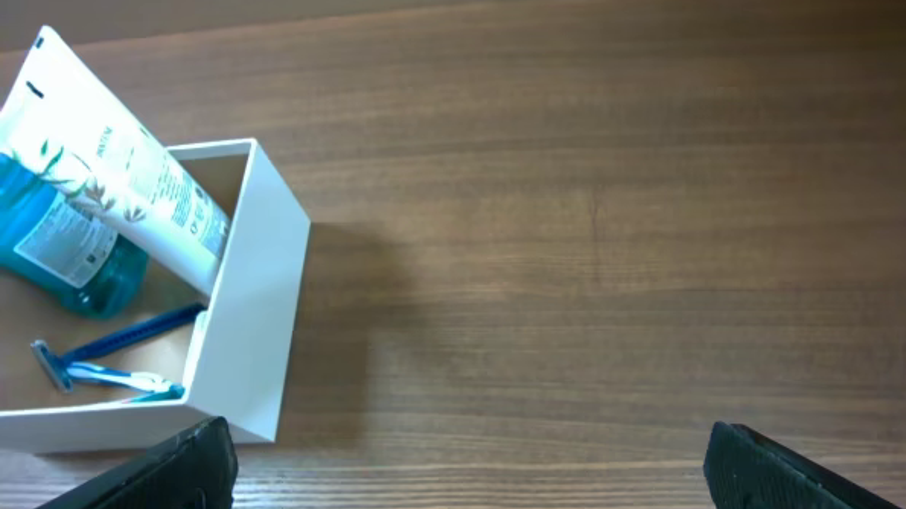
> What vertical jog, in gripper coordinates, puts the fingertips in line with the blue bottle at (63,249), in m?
down by 0.064 metres
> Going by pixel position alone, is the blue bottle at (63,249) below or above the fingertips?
above
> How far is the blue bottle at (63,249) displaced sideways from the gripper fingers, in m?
left by 0.299 metres
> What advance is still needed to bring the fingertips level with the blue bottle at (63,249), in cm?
about 24.5 centimetres
